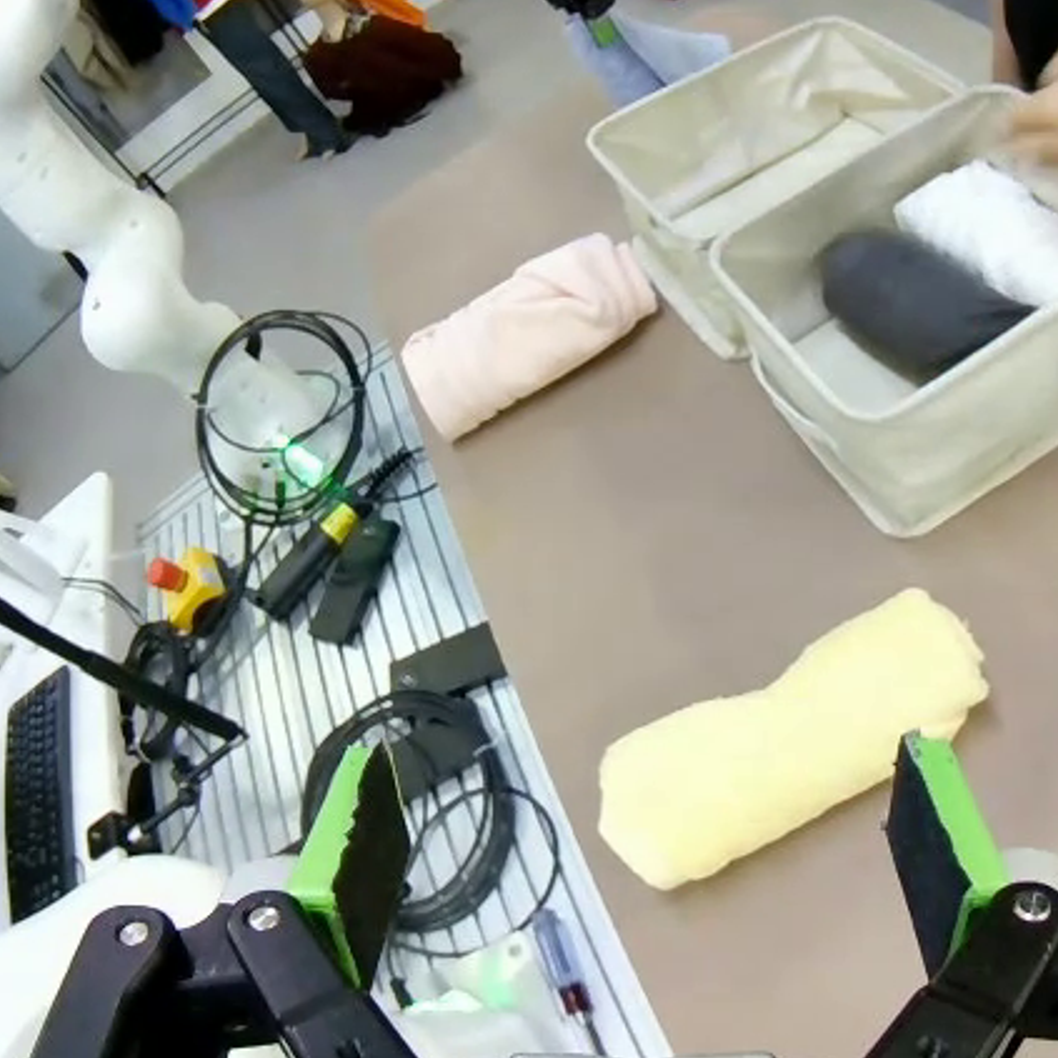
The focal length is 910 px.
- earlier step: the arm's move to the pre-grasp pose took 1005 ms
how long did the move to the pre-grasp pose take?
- it took 1005 ms.
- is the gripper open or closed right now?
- the gripper is open.
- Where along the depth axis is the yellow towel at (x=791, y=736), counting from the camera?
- roughly 48.9 centimetres
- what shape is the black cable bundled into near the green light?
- a round loop
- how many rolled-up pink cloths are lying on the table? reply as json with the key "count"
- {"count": 1}
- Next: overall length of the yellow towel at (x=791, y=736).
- roughly 24.1 centimetres
